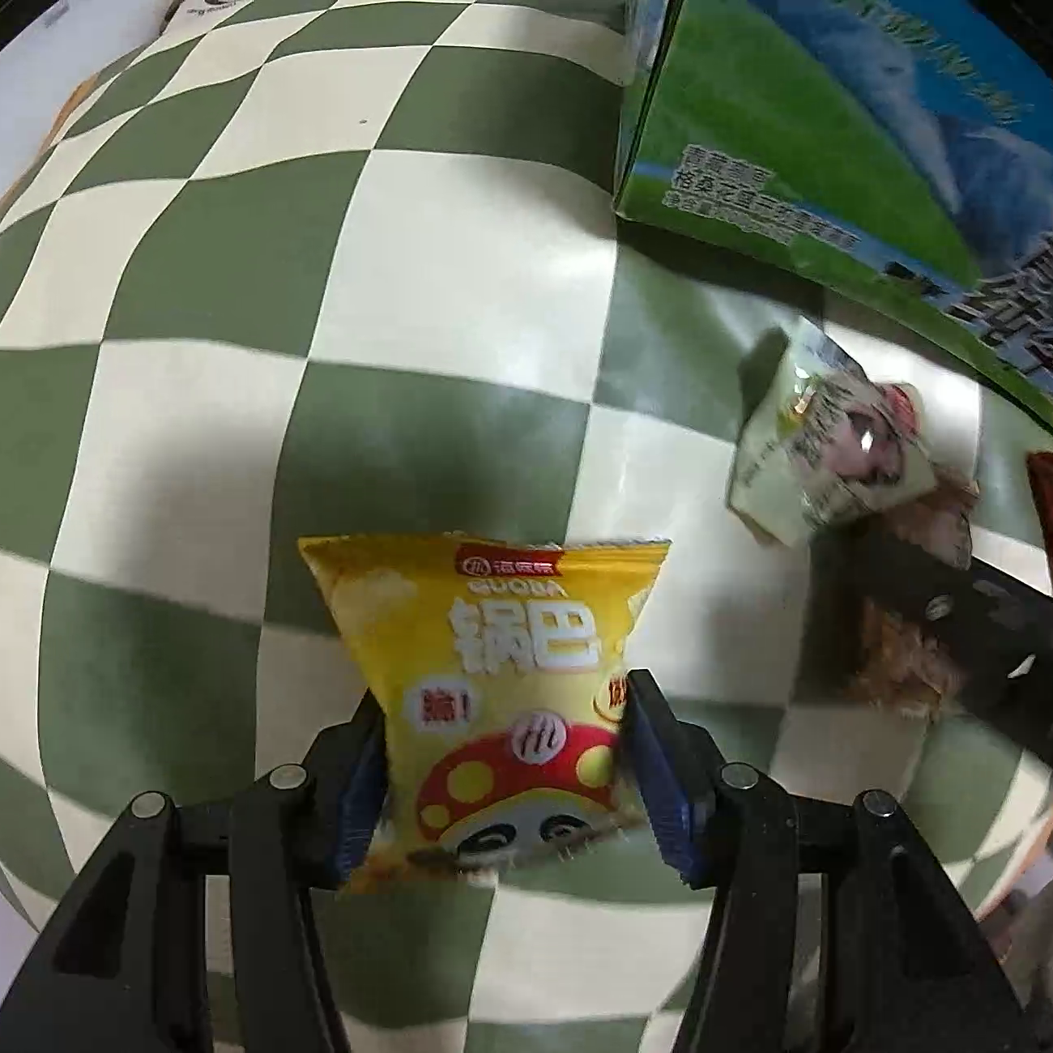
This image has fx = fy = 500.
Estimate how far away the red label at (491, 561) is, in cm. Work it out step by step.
Physical size ≈ 2.3 cm
Endpoints: (455, 559), (557, 566)
Apparent size = √((557 − 455)² + (566 − 559)²) = 102 px
Depth = focal length × physical size / apparent size = 500 × 2.3 / 102 = 11.3 cm
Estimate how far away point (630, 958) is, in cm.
13.1
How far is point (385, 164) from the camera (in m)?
0.128
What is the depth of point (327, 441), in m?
0.127
